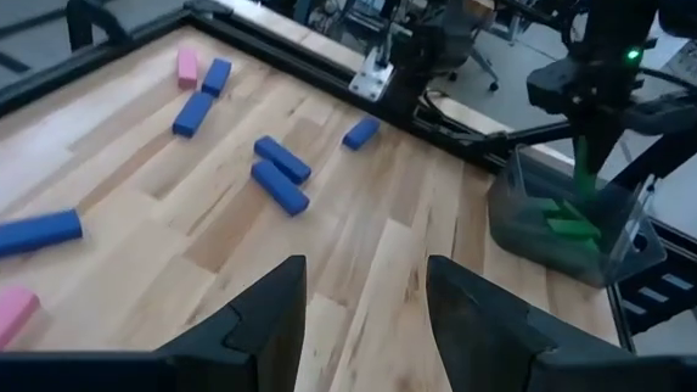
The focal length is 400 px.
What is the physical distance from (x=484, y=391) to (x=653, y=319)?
844 mm

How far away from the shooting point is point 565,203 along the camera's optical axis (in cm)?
60.8

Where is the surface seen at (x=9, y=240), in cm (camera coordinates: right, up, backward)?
(-26.7, -3.5, -29.6)

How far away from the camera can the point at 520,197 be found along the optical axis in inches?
19.81

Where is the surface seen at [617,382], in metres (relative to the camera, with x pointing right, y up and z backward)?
(0.031, -0.021, -0.045)

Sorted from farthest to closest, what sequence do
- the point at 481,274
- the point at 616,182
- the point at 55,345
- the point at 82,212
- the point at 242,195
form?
the point at 616,182 > the point at 481,274 > the point at 242,195 > the point at 82,212 > the point at 55,345

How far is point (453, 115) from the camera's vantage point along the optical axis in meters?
0.714

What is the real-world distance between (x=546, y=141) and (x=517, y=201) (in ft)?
0.478

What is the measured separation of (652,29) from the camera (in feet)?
1.347

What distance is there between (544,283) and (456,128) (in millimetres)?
282

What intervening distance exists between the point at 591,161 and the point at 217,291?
455 millimetres

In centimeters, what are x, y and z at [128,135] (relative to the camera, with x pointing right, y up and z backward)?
(-24.6, 6.7, -43.2)

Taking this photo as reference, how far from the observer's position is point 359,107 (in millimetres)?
643

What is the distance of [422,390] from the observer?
350 mm

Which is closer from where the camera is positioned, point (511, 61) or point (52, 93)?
point (52, 93)

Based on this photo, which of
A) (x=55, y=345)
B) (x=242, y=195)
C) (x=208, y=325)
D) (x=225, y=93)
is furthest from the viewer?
(x=225, y=93)

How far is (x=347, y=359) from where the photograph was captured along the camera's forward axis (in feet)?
1.132

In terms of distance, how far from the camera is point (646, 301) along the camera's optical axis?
697mm

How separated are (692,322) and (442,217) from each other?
236.1 centimetres

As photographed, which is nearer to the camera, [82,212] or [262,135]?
[82,212]

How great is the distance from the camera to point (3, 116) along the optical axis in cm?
38.8

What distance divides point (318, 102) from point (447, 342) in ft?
1.831

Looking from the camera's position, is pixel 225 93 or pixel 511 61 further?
pixel 511 61
